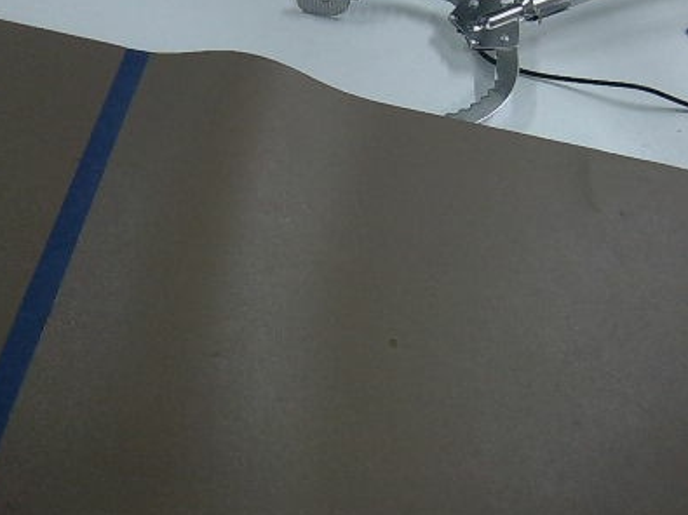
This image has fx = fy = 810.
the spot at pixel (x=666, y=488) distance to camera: 27.6 centimeters
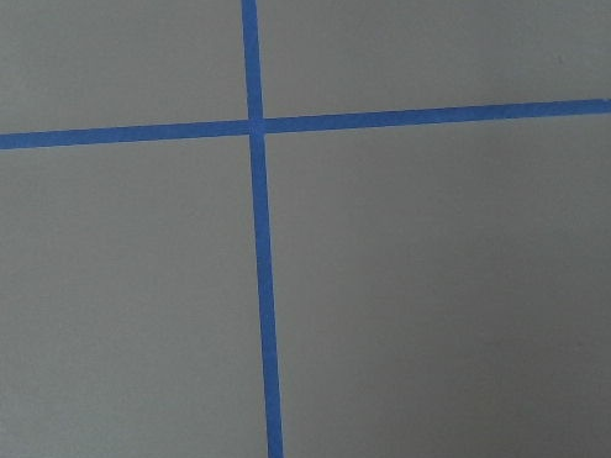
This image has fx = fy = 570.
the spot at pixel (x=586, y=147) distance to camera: 38.9 centimeters
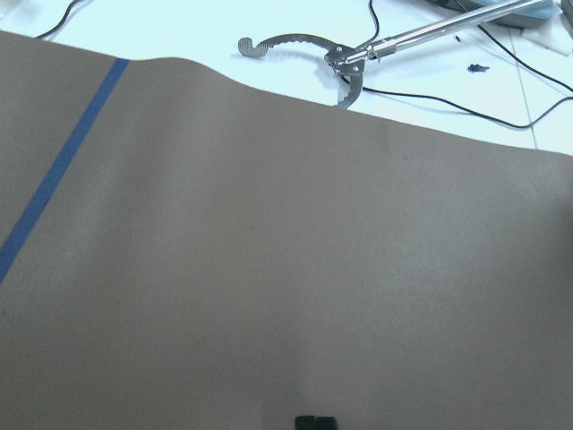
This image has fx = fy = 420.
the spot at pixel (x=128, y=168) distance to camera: 25.8 centimeters
